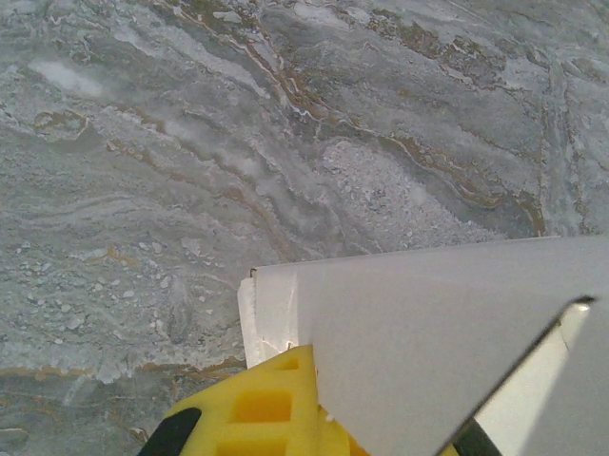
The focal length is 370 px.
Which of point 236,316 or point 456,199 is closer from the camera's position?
point 236,316

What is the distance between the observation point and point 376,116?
0.784 ft

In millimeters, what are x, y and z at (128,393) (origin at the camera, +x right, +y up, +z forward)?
(-75, -69, 155)

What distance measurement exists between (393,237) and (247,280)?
3.53 inches

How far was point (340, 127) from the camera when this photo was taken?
0.227m

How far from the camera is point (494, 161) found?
0.859 ft

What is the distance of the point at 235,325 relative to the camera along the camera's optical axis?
176 mm

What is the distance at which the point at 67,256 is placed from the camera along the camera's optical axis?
16.2 cm

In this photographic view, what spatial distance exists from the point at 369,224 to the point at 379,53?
4.94 inches

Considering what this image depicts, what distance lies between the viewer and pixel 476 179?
252 millimetres

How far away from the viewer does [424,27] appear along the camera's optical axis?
0.913 ft

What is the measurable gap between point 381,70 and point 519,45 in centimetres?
14.8

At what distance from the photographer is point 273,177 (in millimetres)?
204

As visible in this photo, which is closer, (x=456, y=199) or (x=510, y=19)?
(x=456, y=199)

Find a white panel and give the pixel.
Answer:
[447, 351]

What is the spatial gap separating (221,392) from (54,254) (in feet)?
0.436

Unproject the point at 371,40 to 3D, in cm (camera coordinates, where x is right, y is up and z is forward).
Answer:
(4.3, 13.0, 25.6)

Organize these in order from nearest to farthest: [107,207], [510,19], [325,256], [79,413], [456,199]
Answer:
[79,413]
[107,207]
[325,256]
[456,199]
[510,19]
